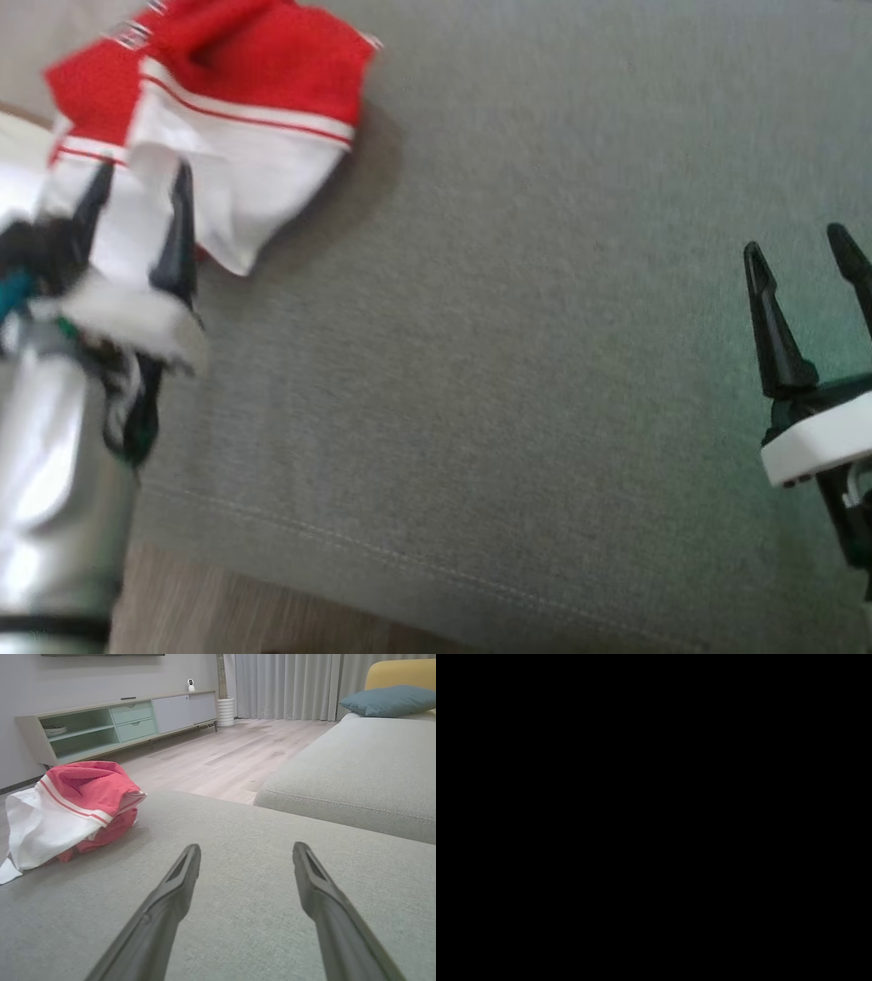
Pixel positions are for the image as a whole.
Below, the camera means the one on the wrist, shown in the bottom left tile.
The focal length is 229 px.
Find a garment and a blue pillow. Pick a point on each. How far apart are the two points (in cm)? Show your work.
Garment: at (71, 809), depth: about 35.1 cm
Blue pillow: at (391, 699), depth: about 128.8 cm
Difference across the image: about 133.7 cm
Depth difference = 128.8 - 35.1 = 93.7 cm
Total distance = sqrt(difference across the image^2 + depth difference^2) = sqrt(133.7^2 + 93.7^2) = 163.3 cm
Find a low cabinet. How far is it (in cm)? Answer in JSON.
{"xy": [117, 723], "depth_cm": 198.7}
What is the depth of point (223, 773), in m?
1.720
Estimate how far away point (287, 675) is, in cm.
333.1
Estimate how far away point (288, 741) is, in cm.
243.0
